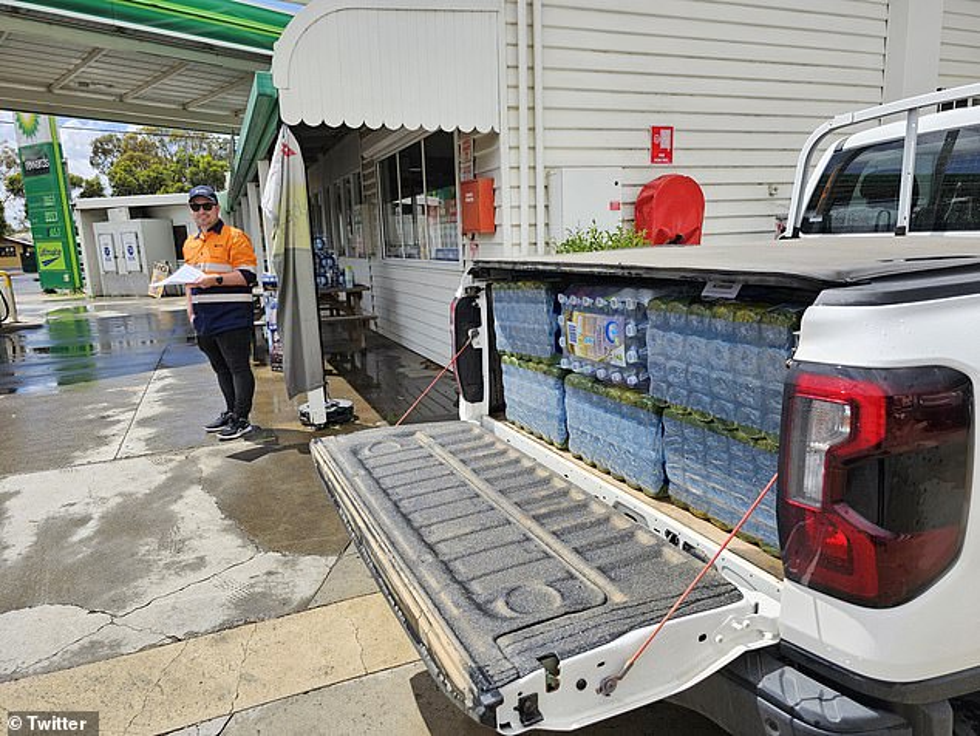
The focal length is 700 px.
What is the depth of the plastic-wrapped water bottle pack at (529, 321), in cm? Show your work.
Opposite edges: (526, 281), (526, 357)
Real span ~ 33.6 cm
Span in the image = 357 - 281 = 76 px
Distance = focal length * real span / span in the image = 700 * 33.6 / 76 = 309.5 cm
